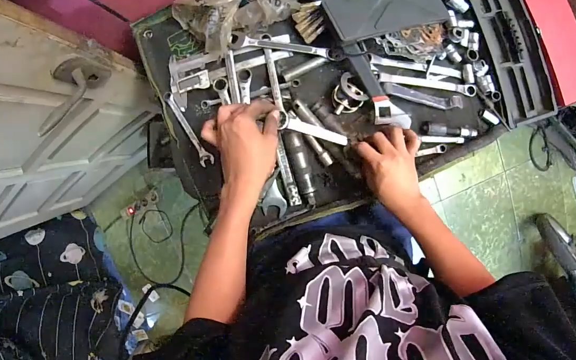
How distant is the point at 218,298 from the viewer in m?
0.379

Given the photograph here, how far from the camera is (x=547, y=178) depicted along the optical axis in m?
1.282

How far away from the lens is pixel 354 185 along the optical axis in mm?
574

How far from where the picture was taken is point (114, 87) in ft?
1.963

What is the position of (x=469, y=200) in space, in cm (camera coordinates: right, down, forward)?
(82.2, 8.2, 131.7)

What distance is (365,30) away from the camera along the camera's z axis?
0.486 m

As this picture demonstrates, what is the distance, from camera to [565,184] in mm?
1274

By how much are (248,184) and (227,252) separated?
9.1 centimetres

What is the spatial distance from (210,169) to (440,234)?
15.88 inches

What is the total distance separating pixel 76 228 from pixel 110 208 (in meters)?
0.199

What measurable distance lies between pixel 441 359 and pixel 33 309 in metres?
1.392

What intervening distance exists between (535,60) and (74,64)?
0.893 m

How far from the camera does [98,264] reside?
1241 mm

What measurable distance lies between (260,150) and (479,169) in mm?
1263

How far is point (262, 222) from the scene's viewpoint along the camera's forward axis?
60.2cm

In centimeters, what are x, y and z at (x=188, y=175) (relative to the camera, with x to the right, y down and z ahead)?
(-18.0, -1.0, 57.2)

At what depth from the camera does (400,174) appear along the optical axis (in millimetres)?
465

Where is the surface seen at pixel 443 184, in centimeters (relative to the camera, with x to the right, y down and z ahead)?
(68.7, 1.4, 132.8)
